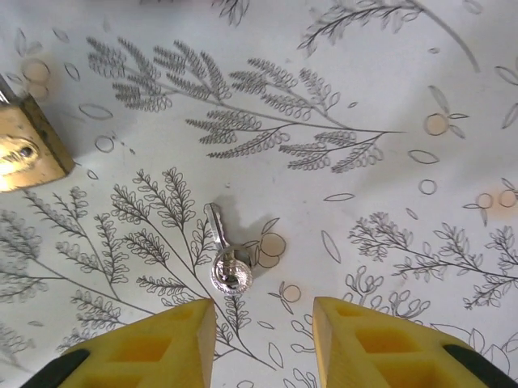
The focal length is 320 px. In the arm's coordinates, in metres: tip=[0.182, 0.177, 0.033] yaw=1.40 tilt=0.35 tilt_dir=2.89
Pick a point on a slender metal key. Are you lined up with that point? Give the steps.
Slender metal key: pixel (231, 276)
Where the gripper would land: (262, 283)
Error right in the image: about -0.012 m
Error up in the image: about 0.003 m
Image right, in the arm's axes = (cos(yaw), sin(yaw)) = (cos(1.40), sin(1.40)) = (0.170, 0.985)
Image up, in the arm's axes = (-sin(yaw), cos(yaw)) = (-0.985, 0.170)
Move = error right * image right + error up * image up = -0.012 * (0.170, 0.985) + 0.003 * (-0.985, 0.170) = (-0.005, -0.011) m
Goal = tip + move = (0.182, 0.177) + (-0.005, -0.011) = (0.177, 0.166) m
Length of the move = sqrt((-0.005)^2 + (-0.011)^2) = 0.012 m
Lined up (within 0.02 m)? 0.012 < 0.02, so yes
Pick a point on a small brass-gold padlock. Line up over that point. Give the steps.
Small brass-gold padlock: pixel (35, 158)
Where the gripper would land: (262, 283)
Error right in the image: about -0.068 m
Error up in the image: about 0.047 m
Image right, in the arm's axes = (cos(yaw), sin(yaw)) = (cos(1.40), sin(1.40)) = (0.170, 0.985)
Image up, in the arm's axes = (-sin(yaw), cos(yaw)) = (-0.985, 0.170)
Move = error right * image right + error up * image up = -0.068 * (0.170, 0.985) + 0.047 * (-0.985, 0.170) = (-0.058, -0.059) m
Goal = tip + move = (0.182, 0.177) + (-0.058, -0.059) = (0.124, 0.118) m
Length of the move = sqrt((-0.058)^2 + (-0.059)^2) = 0.083 m
Lined up already (within 0.02 m)? 0.083 >= 0.02, so no
